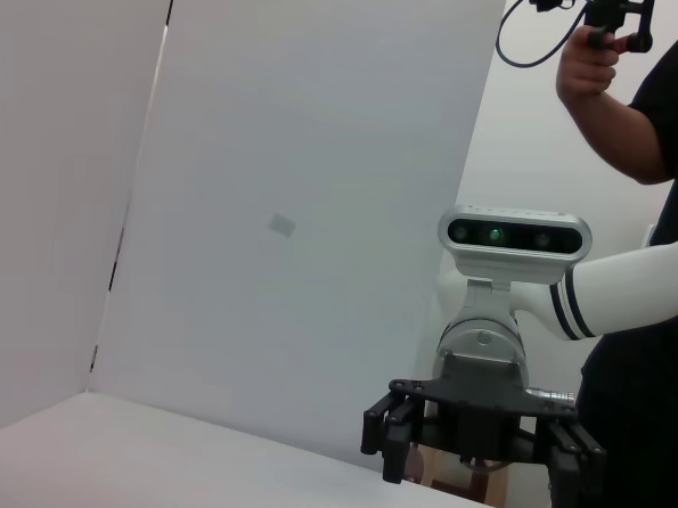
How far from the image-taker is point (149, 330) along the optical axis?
900mm

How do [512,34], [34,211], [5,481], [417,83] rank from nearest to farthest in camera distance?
[5,481] → [34,211] → [417,83] → [512,34]

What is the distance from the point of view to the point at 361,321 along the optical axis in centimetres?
86.9

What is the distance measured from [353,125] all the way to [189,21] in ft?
0.83

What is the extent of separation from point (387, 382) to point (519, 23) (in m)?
1.23

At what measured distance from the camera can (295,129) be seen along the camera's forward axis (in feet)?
2.88

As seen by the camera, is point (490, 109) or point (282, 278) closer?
point (282, 278)

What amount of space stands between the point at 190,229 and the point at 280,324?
0.557 feet

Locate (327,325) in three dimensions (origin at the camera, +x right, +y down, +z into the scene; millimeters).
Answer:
(-14, 90, 874)

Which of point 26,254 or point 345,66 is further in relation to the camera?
point 345,66

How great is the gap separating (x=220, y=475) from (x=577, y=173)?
4.485 feet

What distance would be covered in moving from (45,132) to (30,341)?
226mm

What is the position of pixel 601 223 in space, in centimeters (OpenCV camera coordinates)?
(66.5, -7.7, 179.3)

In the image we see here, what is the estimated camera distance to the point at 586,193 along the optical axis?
179.5 cm

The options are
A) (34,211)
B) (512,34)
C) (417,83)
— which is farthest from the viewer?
(512,34)

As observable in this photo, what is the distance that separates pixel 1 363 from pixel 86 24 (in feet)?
1.16

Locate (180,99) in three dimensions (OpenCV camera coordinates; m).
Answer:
(-0.204, -0.199, 0.896)

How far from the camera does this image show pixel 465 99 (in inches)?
33.56

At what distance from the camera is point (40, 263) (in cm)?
72.5

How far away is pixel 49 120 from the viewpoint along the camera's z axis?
68.0 centimetres

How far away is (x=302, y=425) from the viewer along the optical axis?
87.5 centimetres

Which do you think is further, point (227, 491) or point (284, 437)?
point (284, 437)

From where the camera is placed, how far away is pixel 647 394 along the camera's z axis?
815mm
